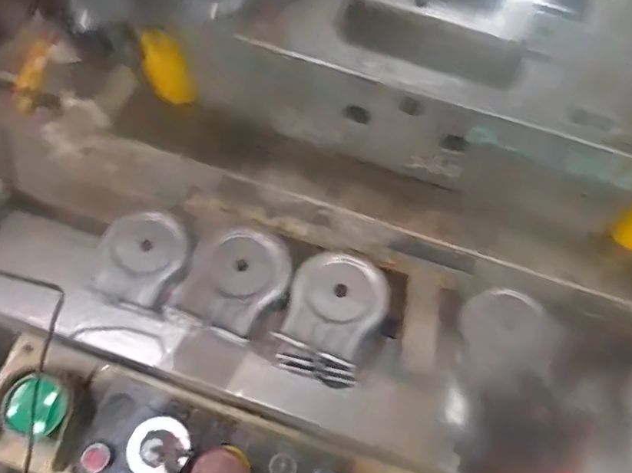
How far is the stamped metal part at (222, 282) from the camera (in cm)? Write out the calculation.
Edges: (261, 231), (210, 327)
Physical span: about 11.0 cm
Span in pixels = sqrt((261 - 210)^2 + (327 - 231)^2) = 109 px
Focal length: about 530 px
Depth = focal length * physical span / span in pixels = 530 * 11.0 / 109 = 53.5 cm
